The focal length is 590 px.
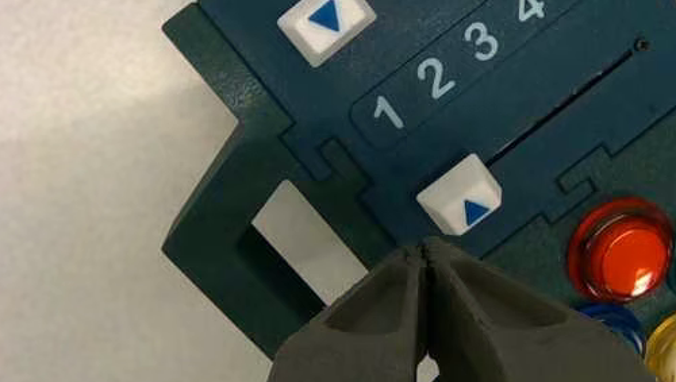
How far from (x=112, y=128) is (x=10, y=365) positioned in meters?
0.110

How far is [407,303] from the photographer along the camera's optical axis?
3.91 inches

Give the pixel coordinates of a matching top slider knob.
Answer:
(325, 19)

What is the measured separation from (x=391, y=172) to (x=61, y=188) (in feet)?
0.475

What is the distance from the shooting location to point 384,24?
0.140m

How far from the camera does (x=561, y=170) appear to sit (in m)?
0.157

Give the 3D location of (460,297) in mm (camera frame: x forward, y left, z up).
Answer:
(100, -21, -18)

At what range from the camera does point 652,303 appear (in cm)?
17.5

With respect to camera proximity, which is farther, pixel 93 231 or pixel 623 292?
pixel 93 231

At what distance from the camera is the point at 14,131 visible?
0.225 metres

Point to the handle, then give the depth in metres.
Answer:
[231, 240], 0.153 metres

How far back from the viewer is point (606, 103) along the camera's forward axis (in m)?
0.153

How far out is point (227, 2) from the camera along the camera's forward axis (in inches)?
5.29

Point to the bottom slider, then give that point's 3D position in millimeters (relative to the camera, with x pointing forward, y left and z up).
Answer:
[461,199], at (144, -31, -2)

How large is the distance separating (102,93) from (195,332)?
4.19 inches

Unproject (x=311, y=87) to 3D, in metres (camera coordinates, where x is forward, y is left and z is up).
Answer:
(0.143, 0.006, 0.025)

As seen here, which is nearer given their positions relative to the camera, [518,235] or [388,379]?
[388,379]

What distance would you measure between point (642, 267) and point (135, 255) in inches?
7.38

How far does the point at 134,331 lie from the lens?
25.5cm

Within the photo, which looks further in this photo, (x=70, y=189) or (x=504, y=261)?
(x=70, y=189)
